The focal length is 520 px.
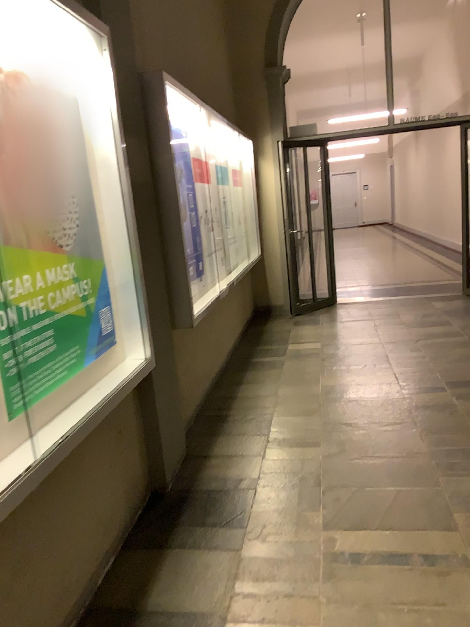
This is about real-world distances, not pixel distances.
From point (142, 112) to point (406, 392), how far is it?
2.56 meters

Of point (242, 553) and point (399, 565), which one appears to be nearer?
point (399, 565)

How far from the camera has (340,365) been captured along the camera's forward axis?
4.44 metres

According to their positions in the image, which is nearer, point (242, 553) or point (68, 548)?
point (68, 548)

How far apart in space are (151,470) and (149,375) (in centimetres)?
49

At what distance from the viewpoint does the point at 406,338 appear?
493cm

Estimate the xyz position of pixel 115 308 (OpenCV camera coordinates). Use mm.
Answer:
(-535, 9, 2336)

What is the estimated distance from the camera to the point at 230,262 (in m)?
4.86

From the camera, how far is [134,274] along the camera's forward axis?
238cm

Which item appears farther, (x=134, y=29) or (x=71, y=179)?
(x=134, y=29)

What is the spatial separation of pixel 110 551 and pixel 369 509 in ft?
3.84

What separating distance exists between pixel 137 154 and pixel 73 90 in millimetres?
556

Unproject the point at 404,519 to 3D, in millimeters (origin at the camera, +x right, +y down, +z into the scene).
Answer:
(750, 938, 2293)

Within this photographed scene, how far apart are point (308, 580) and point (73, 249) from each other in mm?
1554

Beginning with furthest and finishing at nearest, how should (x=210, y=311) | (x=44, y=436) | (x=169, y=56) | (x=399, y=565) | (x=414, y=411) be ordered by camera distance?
(x=210, y=311)
(x=169, y=56)
(x=414, y=411)
(x=399, y=565)
(x=44, y=436)

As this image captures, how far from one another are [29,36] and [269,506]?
2.20 metres

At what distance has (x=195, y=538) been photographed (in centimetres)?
231

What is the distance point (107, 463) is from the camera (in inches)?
88.2

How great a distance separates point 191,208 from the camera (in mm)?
3811

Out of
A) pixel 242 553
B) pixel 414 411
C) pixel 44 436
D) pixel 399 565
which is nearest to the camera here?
pixel 44 436

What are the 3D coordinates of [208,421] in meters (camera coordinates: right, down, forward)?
(-0.18, 0.79, 3.60)

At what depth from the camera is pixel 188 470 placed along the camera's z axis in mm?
2947

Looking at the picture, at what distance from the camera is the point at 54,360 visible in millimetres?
1802
